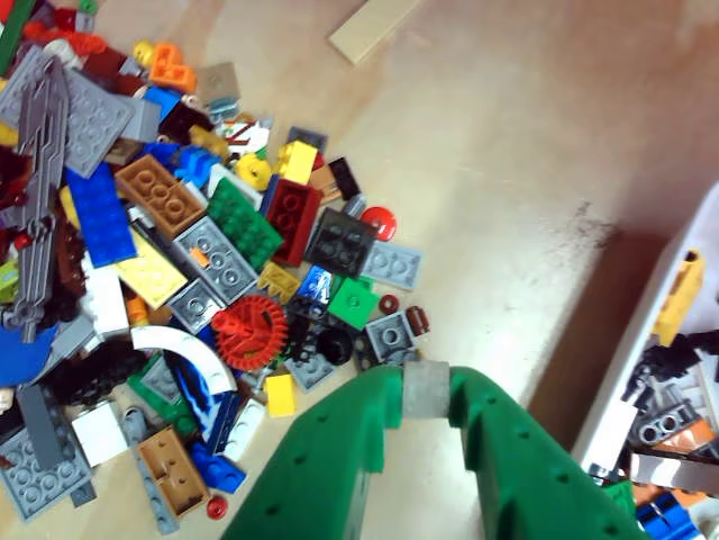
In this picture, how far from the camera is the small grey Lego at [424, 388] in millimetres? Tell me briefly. 118 mm, roughly.
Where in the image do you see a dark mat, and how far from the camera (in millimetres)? No dark mat in view, so I can't say.
